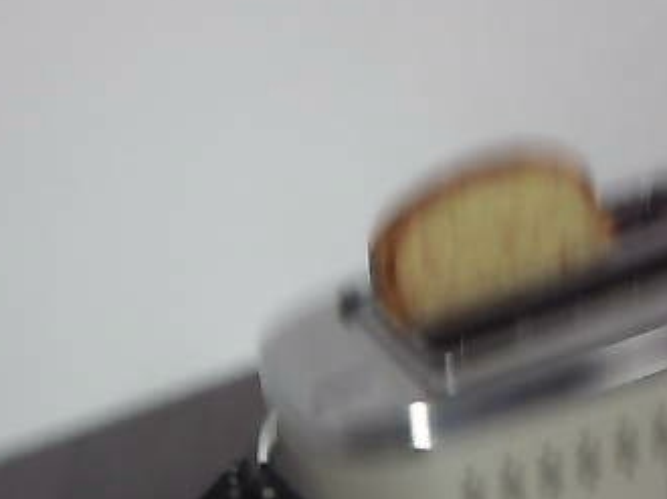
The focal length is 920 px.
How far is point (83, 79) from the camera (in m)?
0.74
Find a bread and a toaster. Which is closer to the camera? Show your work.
Bread: at (514, 221), depth ≈ 38.9 cm
Toaster: at (619, 467), depth ≈ 30.9 cm
Compare the depths: 30.9 < 38.9
Closer: toaster
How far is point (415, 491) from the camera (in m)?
0.31
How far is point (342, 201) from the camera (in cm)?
81.2
